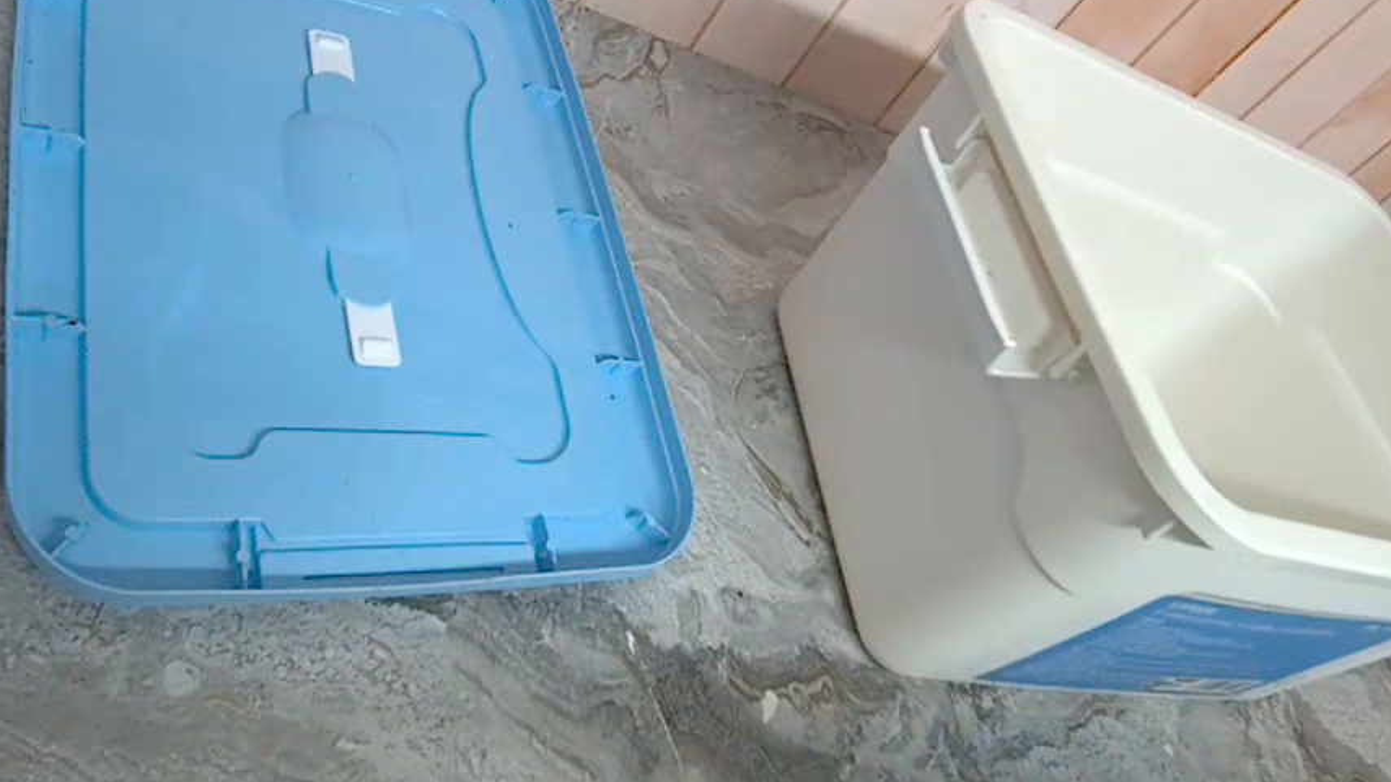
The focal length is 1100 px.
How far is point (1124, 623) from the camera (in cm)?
40.4
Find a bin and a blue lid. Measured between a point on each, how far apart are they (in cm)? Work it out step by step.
Bin: pixel (1048, 246), depth ≈ 37.7 cm
Blue lid: pixel (331, 328), depth ≈ 40.7 cm
Offset across the image ≈ 25.6 cm
Depth offset = 40.7 - 37.7 = 3.0 cm
Distance = sqrt(offset across the image^2 + depth offset^2) = sqrt(25.6^2 + 3.0^2) = 25.8 cm
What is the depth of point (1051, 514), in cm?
37.5
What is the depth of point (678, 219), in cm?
56.0
